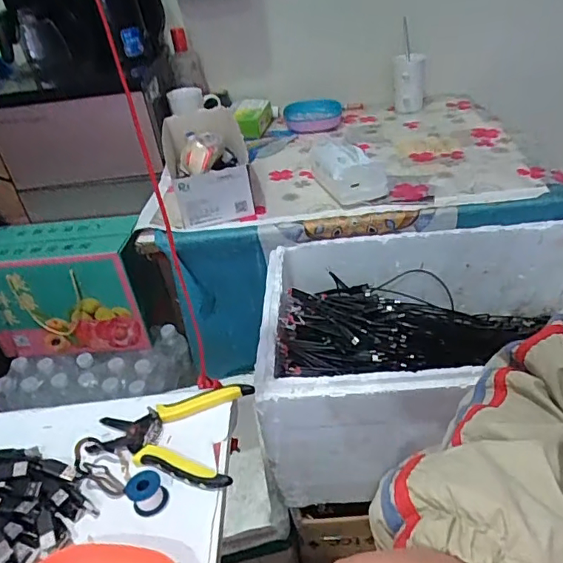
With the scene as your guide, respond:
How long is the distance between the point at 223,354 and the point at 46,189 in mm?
491

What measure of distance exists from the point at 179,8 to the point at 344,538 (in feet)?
3.520

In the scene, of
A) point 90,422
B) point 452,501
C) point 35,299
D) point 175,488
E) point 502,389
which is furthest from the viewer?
point 35,299

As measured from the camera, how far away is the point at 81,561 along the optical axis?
405 mm

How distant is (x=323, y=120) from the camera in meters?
1.155

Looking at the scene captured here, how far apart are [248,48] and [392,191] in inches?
21.82

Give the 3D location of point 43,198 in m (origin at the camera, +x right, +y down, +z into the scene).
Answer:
(-0.487, -0.170, 1.088)

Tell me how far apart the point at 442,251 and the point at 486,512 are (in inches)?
25.12

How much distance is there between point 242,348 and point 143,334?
0.214 m

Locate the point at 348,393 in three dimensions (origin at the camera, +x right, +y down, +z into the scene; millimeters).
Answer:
(75, 124, 571)

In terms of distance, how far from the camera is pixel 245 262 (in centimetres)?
87.9

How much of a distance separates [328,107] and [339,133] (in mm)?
134

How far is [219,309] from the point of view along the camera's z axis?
936 millimetres

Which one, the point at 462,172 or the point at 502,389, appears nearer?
the point at 502,389

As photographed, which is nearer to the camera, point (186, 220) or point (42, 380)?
point (186, 220)

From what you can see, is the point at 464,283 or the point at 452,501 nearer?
the point at 452,501

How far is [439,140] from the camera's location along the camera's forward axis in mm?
1056

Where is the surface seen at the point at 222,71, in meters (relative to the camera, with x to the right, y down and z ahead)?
(-0.145, -0.521, 1.291)

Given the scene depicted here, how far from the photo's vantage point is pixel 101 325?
1.057 metres

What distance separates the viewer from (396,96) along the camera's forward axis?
1.174 m

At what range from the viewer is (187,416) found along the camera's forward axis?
0.542 metres

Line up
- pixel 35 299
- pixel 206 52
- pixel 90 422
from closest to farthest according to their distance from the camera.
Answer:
pixel 90 422, pixel 35 299, pixel 206 52

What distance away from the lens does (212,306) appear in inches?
36.56
